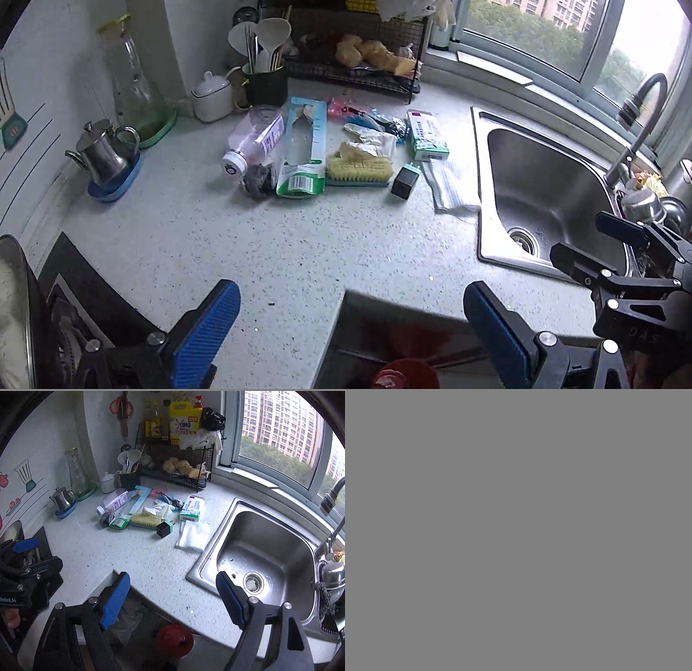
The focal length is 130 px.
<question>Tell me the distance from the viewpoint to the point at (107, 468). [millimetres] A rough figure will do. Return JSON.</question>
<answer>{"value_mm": 510}</answer>
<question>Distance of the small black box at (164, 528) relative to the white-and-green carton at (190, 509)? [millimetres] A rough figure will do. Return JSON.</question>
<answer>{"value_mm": 108}</answer>
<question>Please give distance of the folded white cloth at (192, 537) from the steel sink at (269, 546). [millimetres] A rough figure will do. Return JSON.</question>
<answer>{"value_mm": 395}</answer>
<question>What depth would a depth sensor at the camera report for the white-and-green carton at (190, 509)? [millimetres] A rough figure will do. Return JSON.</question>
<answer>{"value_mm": 379}</answer>
